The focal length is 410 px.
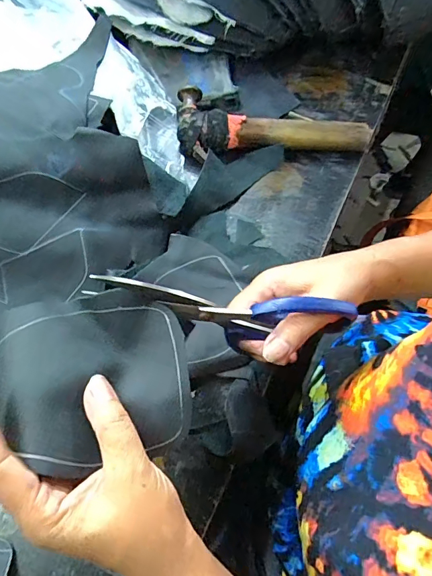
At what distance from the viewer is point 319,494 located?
0.343 metres

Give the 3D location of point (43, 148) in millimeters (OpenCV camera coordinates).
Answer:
(-150, -121, 358)

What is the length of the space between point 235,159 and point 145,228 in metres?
0.147

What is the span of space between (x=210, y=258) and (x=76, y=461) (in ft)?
0.773

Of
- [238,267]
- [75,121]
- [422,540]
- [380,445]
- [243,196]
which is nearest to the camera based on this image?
[422,540]

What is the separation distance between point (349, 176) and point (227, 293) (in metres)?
0.207

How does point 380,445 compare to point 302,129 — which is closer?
point 380,445

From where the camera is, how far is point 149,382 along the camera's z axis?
0.263 metres

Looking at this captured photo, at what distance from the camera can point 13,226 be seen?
37.6 centimetres

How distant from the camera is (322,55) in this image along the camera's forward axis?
1.751 ft

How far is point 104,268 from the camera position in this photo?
39.2cm

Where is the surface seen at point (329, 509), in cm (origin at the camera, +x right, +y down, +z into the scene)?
(8.9, 17.5, 32.6)

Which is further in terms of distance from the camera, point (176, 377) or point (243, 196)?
point (243, 196)

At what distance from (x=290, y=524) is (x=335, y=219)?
1.027 ft

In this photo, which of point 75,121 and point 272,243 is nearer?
point 75,121

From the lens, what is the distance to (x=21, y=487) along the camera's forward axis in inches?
8.26

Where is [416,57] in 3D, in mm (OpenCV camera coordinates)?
(388, -444, 797)

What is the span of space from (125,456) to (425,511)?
17.2cm

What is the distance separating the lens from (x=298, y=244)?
0.448 metres

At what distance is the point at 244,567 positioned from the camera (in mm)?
445

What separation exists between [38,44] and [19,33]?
0.069 ft

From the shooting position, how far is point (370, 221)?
1.296 meters

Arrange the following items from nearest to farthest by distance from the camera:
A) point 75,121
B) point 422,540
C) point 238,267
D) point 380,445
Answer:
point 422,540 < point 380,445 < point 75,121 < point 238,267
